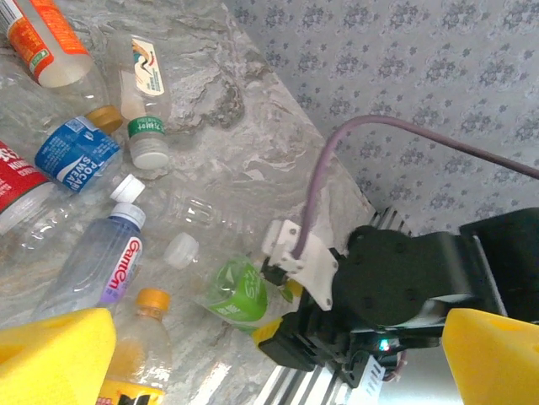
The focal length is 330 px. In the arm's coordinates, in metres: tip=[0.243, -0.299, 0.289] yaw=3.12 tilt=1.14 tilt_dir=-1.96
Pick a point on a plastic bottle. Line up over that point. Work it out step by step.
Plastic bottle: at (98, 272)
Going straight down, the gripper lands at: (80, 381)
Offset right in the image ≈ -0.019 m (measured in the arm's xy plane; from this camera angle, the point appears right of the landing spot)
Offset up in the image ≈ 0.078 m
Image right, in the arm's axes = (cos(yaw), sin(yaw)) = (cos(3.12), sin(3.12)) = (-1.000, 0.022)
Image up, in the arm's axes = (-sin(yaw), cos(yaw)) = (-0.022, -1.000)
Move = offset right × image right + offset up × image up = -0.019 × (-1.000, 0.022) + 0.078 × (-0.022, -1.000) = (0.017, -0.078) m
New position = tip + move = (0.243, -0.299) + (0.017, -0.078) = (0.260, -0.377) m
Length of the move = √(0.017² + (-0.078)²) = 0.080 m
Lined up before the move (within 0.02 m)? 0.080 ≥ 0.02, so no
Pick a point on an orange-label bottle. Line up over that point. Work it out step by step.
Orange-label bottle: at (23, 35)
Going straight down, the gripper lands at: (80, 381)
Offset right in the image ≈ -0.145 m
Offset up in the image ≈ 0.284 m
Image right, in the arm's axes = (cos(yaw), sin(yaw)) = (cos(3.12), sin(3.12)) = (-1.000, 0.022)
Image up, in the arm's axes = (-sin(yaw), cos(yaw)) = (-0.022, -1.000)
Move = offset right × image right + offset up × image up = -0.145 × (-1.000, 0.022) + 0.284 × (-0.022, -1.000) = (0.139, -0.287) m
New position = tip + move = (0.243, -0.299) + (0.139, -0.287) = (0.382, -0.586) m
Length of the move = √(0.139² + (-0.287)²) = 0.319 m
Lined up before the move (within 0.02 m)? 0.319 ≥ 0.02, so no
